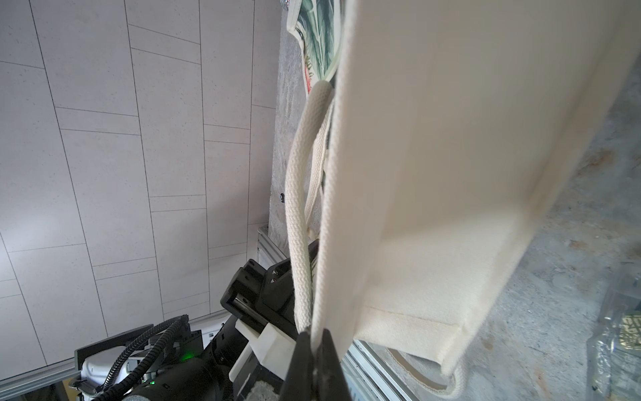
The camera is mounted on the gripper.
Prompt: Compute the depth of the spot at (256, 234) in camera coordinates. Give it in inches.
Response: 30.4 inches

Prompt: whether the spot at (571, 372) is farther from the viewer than the spot at (138, 62)
Response: no

Prompt: What depth would a depth sensor at the camera report for the spot at (115, 323) in inches?
Response: 24.4 inches

